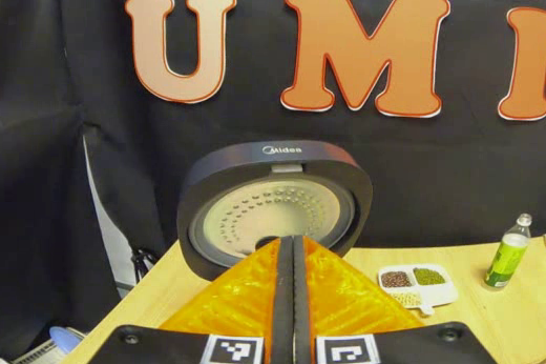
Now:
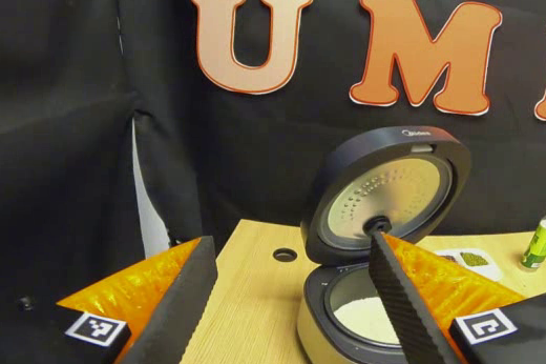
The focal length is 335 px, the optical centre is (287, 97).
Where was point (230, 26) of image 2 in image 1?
[161, 35]
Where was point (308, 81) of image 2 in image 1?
[240, 87]
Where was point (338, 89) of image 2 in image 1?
[271, 95]
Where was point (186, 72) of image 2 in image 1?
[130, 82]
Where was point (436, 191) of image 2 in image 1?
[339, 209]
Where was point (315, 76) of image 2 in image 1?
[247, 81]
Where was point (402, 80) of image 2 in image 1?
[337, 82]
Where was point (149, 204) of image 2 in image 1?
[105, 214]
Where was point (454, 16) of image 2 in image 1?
[392, 8]
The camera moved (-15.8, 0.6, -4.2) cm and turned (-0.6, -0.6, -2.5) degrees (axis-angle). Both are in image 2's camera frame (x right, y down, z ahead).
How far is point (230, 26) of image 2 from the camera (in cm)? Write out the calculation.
In image 1: (161, 35)
Lens distortion: too large to triangulate
Depth by eye ~ 86.4 cm
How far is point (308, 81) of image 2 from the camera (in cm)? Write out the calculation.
In image 1: (240, 87)
Lens distortion: small
Corrected for the turn = (240, 87) rotated by (0.6, 0.6, 2.5) degrees = (244, 82)
Parallax in x = 244 - 308 = -64 px
Pixels from centre = 244 - 287 = -43 px
Depth = (focal length * move right - pixels from centre * move ahead) / parallax = (335 * (-15.8) - (-43) * (-4.2)) / (-64) = (-5293 - 180.6) / (-64) = -5473.6 / (-64) = 85.5 cm
